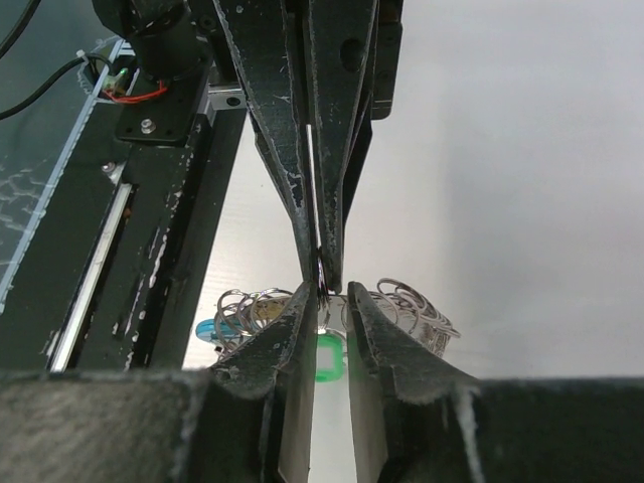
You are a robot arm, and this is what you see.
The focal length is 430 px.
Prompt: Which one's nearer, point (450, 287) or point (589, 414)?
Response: Between point (450, 287) and point (589, 414), the lens is nearest to point (589, 414).

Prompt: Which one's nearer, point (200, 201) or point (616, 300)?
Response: Between point (200, 201) and point (616, 300), the lens is nearest to point (616, 300).

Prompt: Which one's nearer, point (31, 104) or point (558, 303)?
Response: Between point (31, 104) and point (558, 303), the lens is nearest to point (558, 303).

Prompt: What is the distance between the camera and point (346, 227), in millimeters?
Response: By my estimate, point (346, 227) is 372 millimetres from the camera.

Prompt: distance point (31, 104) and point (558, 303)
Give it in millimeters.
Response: The Euclidean distance from point (31, 104) to point (558, 303) measures 536 millimetres.

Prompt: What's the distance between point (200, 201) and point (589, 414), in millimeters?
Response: The straight-line distance between point (200, 201) and point (589, 414) is 397 millimetres.

